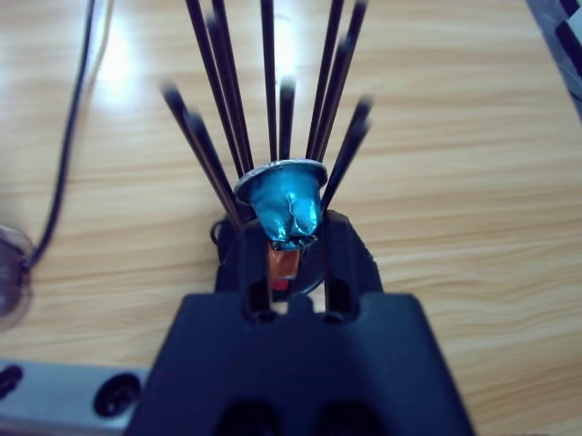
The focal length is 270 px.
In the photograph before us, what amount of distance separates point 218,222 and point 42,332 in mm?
172

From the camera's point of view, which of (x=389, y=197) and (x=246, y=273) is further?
(x=389, y=197)

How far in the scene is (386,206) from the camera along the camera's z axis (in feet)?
0.900

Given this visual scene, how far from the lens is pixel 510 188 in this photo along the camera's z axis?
0.958 ft

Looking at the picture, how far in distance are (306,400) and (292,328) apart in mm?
15

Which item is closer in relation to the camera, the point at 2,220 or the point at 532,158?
the point at 2,220

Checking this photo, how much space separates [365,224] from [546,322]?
200 millimetres

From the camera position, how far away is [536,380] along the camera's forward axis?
24.3 centimetres

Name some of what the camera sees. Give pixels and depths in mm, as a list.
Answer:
- blue coffee capsule [286,205]: 103 mm

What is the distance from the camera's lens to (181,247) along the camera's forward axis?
0.814 feet

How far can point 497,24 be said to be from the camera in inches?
13.75

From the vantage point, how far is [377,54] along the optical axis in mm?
321

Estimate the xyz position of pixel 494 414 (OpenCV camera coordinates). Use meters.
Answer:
(0.172, 0.163, 0.232)

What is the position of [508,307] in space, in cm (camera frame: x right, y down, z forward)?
(20.3, 7.4, 25.9)

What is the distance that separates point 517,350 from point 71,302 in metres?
0.404

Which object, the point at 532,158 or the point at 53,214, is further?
the point at 532,158

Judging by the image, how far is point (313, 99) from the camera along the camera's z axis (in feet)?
0.979

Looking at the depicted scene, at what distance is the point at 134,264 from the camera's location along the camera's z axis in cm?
24.1
